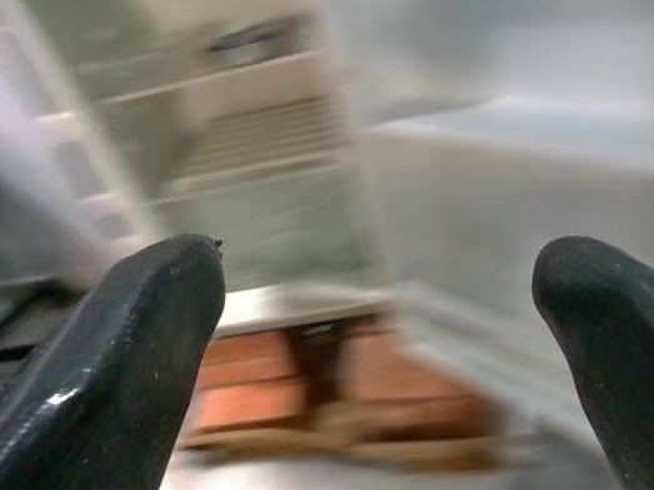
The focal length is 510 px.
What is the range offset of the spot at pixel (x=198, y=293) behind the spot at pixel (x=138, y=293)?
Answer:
Depth difference is 0.020 m.
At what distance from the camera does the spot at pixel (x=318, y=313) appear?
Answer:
Somewhere near 0.855 m.
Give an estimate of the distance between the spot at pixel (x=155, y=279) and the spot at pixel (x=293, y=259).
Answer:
Close to 0.824 m.
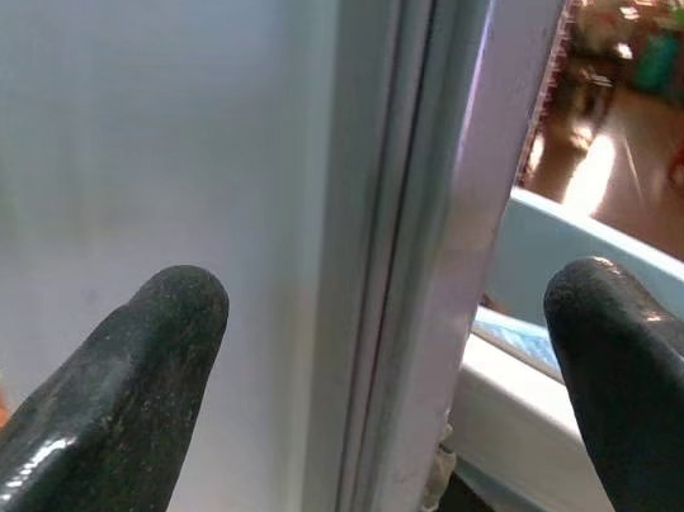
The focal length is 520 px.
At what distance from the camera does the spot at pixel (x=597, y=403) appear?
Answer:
Somewhere near 0.084 m.
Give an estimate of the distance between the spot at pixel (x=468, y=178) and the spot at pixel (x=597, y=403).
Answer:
Close to 0.055 m.
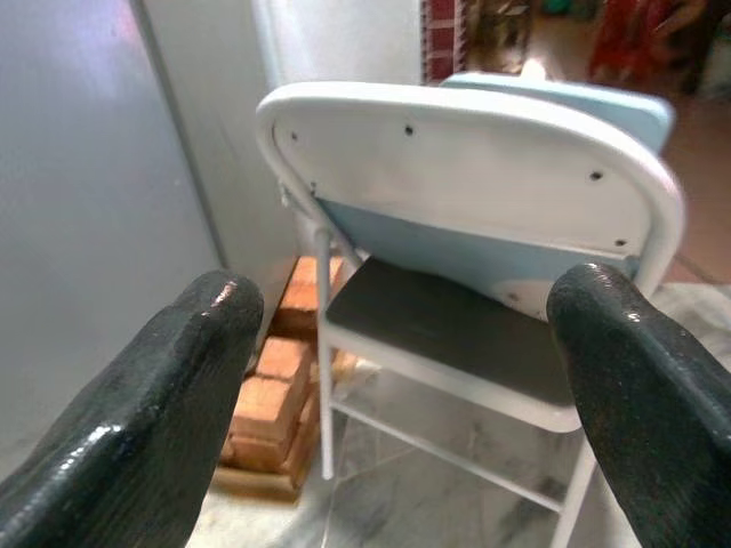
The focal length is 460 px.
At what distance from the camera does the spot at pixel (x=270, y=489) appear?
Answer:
Somewhere near 0.868 m.
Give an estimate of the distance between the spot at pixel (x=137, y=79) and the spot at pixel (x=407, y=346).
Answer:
Close to 0.452 m.
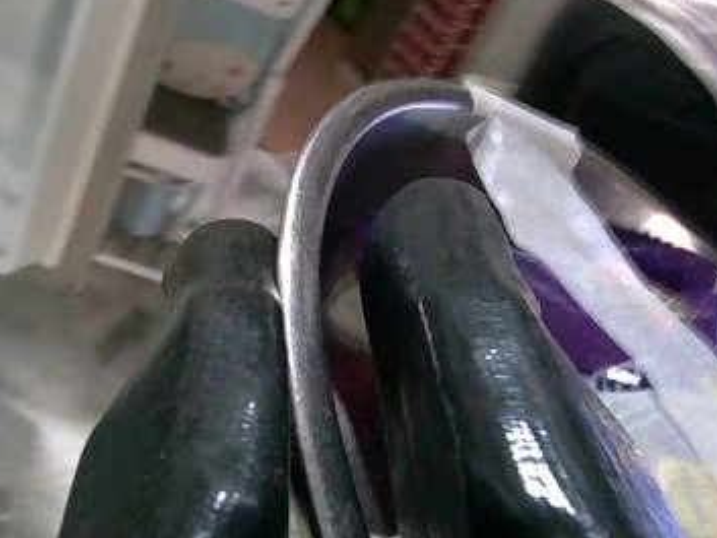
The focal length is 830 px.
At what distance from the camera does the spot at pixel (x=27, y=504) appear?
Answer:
Somewhere near 0.936 m.
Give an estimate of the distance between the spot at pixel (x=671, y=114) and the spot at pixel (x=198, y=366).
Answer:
Close to 0.975 m.
